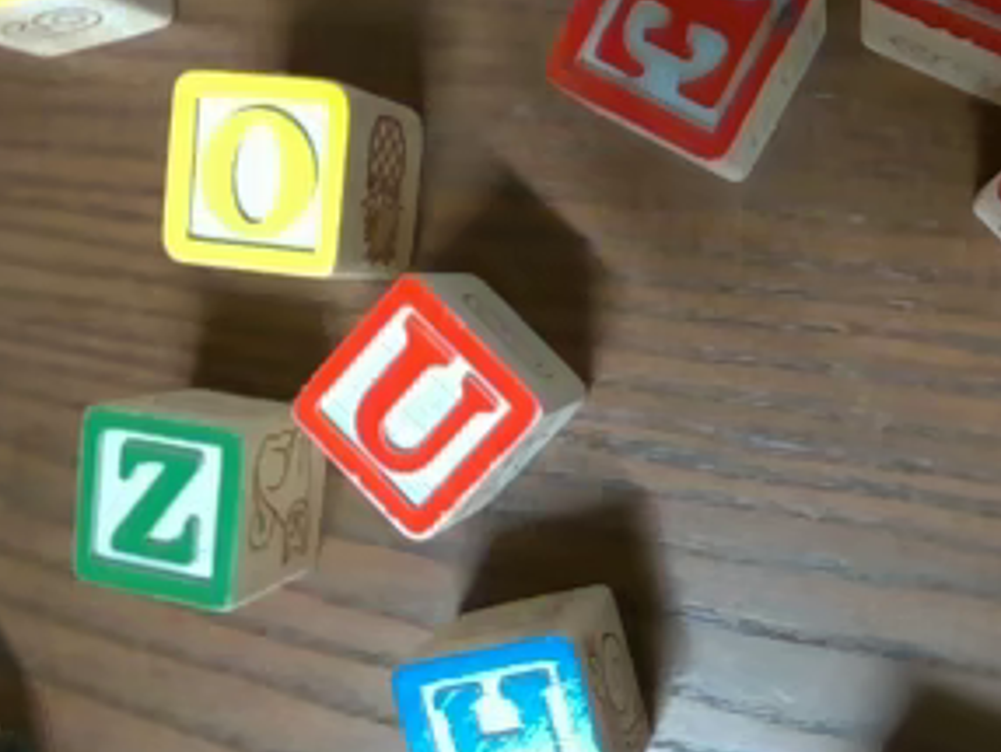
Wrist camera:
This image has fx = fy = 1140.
**So in this shot, is the blue-faced cube at (519, 690) right or left of the yellow cube at (278, 134)? Format: JSON**
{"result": "right"}

**In the image, to move the blue-faced cube at (519, 690) to the yellow cube at (278, 134), is the direction down or up? Format: JSON**
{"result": "up"}

**If the wooden cube at (698, 12) stays put, which way does the yellow cube at (278, 134) go to reach it, right or left? Format: JSON**
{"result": "right"}

**Does the yellow cube at (278, 134) come in wider than 1.9 centimetres? Format: JSON**
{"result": true}

**To drag the blue-faced cube at (519, 690) across to the wooden cube at (698, 12), does it go up or down in the image? Format: JSON**
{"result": "up"}

